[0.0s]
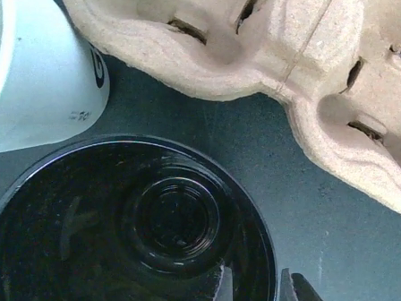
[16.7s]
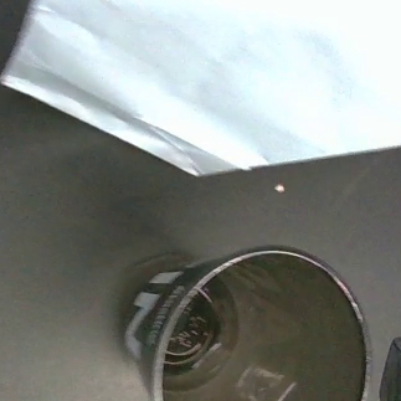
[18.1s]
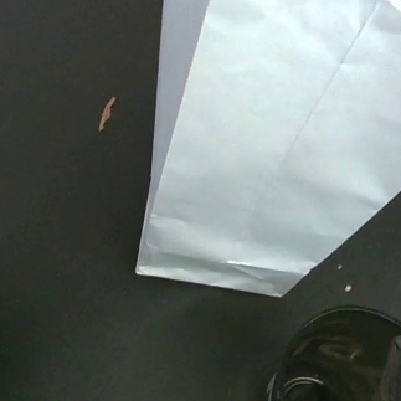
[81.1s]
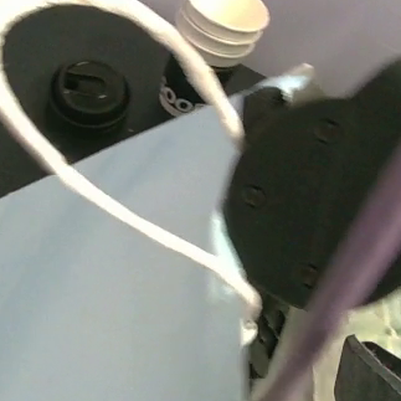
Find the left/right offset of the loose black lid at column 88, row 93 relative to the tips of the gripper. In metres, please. Left: 0.080 metres
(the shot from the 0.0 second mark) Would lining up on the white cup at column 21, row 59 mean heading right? No
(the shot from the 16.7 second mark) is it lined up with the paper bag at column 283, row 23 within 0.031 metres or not No
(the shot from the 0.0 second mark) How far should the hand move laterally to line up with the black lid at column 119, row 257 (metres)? Left: 0.059 metres
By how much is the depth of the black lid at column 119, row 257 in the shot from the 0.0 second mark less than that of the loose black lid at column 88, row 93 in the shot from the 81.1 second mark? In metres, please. 0.354 metres
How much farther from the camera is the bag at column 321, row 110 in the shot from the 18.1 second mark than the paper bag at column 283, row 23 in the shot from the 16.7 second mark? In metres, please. 0.080 metres
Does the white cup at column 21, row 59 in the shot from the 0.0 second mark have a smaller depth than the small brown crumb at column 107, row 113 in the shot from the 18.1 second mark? Yes
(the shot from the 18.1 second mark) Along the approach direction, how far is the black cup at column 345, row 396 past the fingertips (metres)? 0.160 metres
